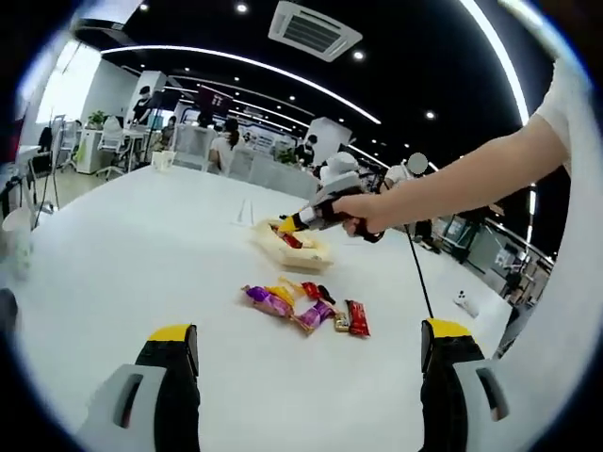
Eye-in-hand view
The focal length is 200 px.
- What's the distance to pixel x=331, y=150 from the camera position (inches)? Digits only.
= 204.3
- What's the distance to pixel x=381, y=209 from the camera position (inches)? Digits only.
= 11.6
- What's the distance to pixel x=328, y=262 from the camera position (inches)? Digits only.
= 16.9
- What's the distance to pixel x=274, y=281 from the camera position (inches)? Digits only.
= 13.7
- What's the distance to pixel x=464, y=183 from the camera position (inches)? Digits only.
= 8.2
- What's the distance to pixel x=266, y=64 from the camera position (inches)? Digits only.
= 104.8
